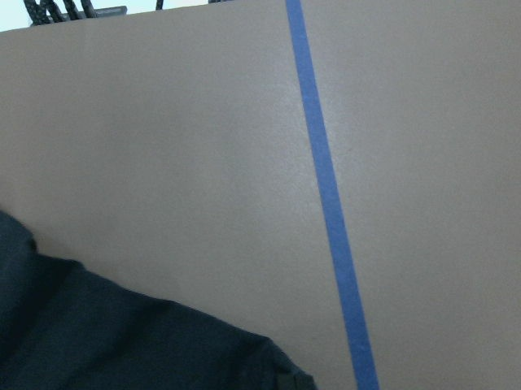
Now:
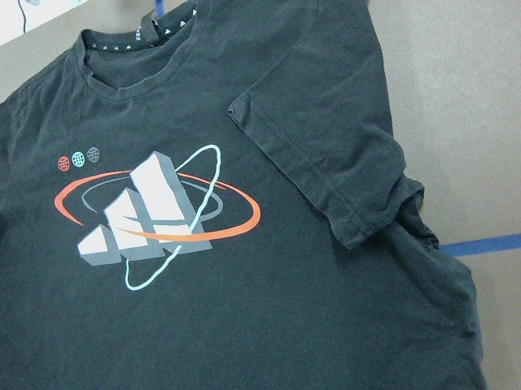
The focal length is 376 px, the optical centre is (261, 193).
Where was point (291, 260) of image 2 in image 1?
out of view
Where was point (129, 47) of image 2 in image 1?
out of view
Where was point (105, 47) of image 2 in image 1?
out of view
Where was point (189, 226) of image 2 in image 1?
out of view
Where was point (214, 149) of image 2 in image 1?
out of view
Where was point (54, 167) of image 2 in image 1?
out of view
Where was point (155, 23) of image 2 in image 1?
out of view
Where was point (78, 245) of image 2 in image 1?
out of view
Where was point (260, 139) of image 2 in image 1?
out of view
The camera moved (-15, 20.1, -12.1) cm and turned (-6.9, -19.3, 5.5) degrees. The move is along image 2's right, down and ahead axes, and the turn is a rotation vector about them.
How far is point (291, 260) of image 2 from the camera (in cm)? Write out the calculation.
In image 1: out of view, so can't triangulate
Depth by eye ~ 31.9 cm
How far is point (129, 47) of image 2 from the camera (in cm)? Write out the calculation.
In image 1: out of view, so can't triangulate
Depth by eye ~ 45.8 cm
